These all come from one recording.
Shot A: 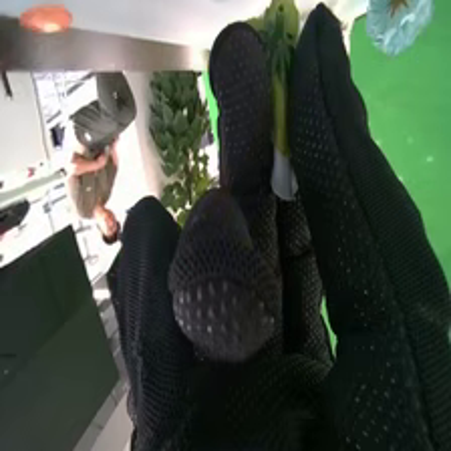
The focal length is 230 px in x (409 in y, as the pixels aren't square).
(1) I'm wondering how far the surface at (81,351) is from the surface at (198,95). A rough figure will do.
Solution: 251 cm
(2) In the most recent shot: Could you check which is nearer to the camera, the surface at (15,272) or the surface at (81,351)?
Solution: the surface at (15,272)
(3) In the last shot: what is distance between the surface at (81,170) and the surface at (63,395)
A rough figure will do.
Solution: 155 cm
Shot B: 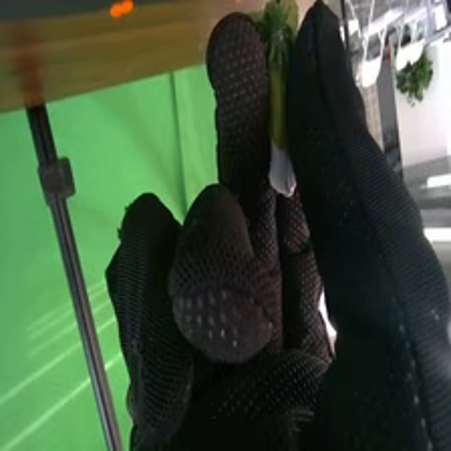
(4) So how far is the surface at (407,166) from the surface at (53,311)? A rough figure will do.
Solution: 500 cm
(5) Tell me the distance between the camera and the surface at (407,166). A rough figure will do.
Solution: 397 cm
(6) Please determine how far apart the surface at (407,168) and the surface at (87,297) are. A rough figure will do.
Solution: 500 cm
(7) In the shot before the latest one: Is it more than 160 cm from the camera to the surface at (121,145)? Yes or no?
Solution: yes
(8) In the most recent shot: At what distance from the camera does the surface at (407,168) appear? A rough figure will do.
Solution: 397 cm
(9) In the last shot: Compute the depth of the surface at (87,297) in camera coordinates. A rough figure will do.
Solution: 34 cm
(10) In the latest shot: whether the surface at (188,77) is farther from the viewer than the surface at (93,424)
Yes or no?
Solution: yes
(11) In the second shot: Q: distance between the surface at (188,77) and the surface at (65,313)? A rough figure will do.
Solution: 98 cm
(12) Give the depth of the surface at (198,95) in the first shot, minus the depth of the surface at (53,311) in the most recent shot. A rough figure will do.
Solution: 194 cm
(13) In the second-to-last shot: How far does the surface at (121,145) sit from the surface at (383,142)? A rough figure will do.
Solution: 255 cm
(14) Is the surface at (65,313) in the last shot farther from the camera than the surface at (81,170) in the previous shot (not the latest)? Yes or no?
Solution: no
